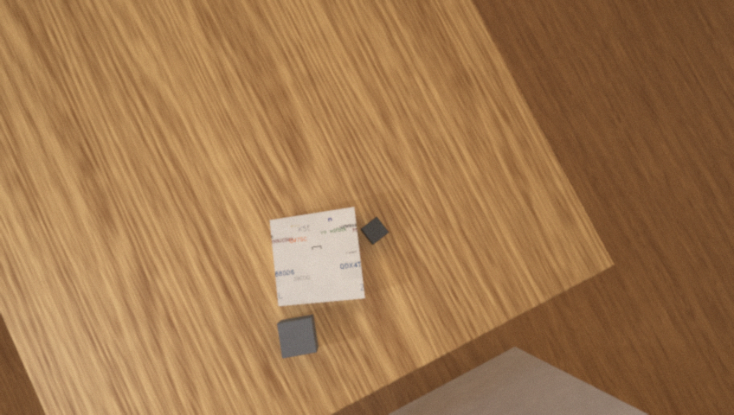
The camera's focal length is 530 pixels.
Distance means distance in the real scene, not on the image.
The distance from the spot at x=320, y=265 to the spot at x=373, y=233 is 8.6 centimetres.
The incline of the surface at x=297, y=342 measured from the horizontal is 0°.
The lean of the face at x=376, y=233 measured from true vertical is 90°.
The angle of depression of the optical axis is 84°.
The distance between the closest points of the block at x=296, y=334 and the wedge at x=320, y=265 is 1.7 centimetres.
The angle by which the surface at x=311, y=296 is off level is 23°.
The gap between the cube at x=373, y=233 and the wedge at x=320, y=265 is 0.6 centimetres.
